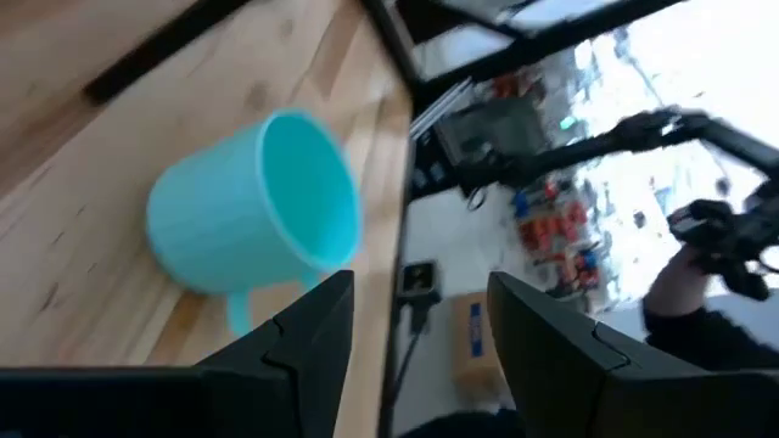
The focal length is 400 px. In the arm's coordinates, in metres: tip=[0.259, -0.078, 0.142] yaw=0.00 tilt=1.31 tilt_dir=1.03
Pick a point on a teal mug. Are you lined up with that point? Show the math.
Teal mug: pixel (256, 220)
Spot straight below the gripper: (83, 368)
Error right in the image ≈ 0.003 m
Error up in the image ≈ 0.054 m
Image right, in the arm's axes = (cos(yaw), sin(yaw)) = (cos(0.00), sin(0.00)) = (1.000, 0.000)
Image up, in the arm's axes = (-sin(yaw), cos(yaw)) = (0.000, 1.000)
Move = error right * image right + error up * image up = 0.003 * (1.000, 0.000) + 0.054 * (0.000, 1.000) = (0.003, 0.054) m
Target = tip + move = (0.259, -0.078) + (0.003, 0.054) = (0.262, -0.024) m
Length of the move = sqrt(0.003^2 + 0.054^2) = 0.054 m
Lined up (within 0.02 m)? 0.054 >= 0.02, so no
